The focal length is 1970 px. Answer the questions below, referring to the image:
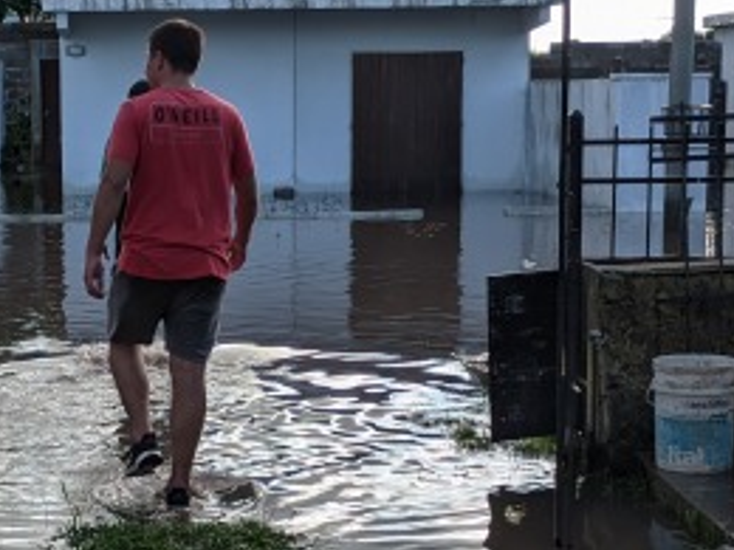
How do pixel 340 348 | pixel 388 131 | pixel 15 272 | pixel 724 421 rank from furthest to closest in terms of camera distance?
1. pixel 388 131
2. pixel 15 272
3. pixel 340 348
4. pixel 724 421

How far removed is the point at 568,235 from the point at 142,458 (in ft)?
6.82

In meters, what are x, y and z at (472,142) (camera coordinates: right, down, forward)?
(1.60, -2.03, 30.70)

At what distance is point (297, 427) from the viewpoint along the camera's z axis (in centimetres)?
965

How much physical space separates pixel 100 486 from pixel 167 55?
180cm

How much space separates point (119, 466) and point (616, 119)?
19.0 m

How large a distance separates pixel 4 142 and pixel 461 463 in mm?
29260

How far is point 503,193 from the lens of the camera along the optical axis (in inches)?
1194

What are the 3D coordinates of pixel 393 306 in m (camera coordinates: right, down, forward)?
(0.20, 0.24, 15.41)

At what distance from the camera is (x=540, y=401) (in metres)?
8.08

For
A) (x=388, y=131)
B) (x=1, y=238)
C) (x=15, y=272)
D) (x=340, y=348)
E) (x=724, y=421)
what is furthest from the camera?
(x=388, y=131)

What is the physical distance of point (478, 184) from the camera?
101 ft

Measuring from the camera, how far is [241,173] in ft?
26.3

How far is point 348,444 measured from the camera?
922 centimetres

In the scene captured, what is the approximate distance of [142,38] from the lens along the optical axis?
2918 centimetres

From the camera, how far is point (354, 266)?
18.9 metres

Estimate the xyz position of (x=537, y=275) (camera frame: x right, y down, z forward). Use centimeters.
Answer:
(67, 0, 789)

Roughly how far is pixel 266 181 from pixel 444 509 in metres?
22.5

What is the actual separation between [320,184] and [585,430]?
72.2 feet

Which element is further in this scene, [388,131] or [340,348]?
[388,131]

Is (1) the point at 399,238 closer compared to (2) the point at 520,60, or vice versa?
(1) the point at 399,238

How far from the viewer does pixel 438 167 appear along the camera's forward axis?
3081cm

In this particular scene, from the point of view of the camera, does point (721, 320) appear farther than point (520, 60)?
No
